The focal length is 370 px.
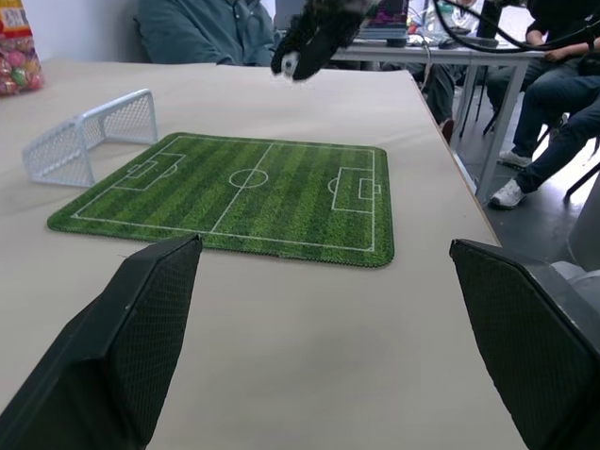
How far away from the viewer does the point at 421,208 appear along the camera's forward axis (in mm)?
271

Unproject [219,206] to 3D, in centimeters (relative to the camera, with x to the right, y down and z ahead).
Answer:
(-5.8, -1.4, 26.9)

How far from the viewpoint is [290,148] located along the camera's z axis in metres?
0.367

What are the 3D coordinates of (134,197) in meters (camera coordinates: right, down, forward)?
(-0.124, -0.020, 0.277)

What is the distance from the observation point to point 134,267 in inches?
2.88

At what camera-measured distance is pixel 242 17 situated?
113.5cm

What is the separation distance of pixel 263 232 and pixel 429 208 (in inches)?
4.86

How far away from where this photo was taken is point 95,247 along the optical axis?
0.737 feet

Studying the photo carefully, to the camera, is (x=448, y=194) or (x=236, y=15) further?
(x=236, y=15)

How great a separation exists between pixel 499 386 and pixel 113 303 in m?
0.080

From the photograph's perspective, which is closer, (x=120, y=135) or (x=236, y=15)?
(x=120, y=135)

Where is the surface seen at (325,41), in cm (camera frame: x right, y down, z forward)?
(2.2, -15.8, 32.0)

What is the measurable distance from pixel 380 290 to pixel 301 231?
0.067 meters

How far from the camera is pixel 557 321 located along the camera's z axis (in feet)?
0.202

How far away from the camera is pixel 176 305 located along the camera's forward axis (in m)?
0.084

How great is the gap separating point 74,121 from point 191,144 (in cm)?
12.4

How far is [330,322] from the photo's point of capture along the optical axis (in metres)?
0.177

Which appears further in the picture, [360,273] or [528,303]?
[360,273]

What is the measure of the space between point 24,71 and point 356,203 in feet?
2.056

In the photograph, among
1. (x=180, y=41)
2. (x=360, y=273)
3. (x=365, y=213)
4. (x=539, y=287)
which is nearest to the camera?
(x=539, y=287)

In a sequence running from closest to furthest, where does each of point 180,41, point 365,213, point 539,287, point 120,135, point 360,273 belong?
1. point 539,287
2. point 360,273
3. point 365,213
4. point 120,135
5. point 180,41

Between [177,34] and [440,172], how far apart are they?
0.944 metres

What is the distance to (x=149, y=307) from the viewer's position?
0.223ft
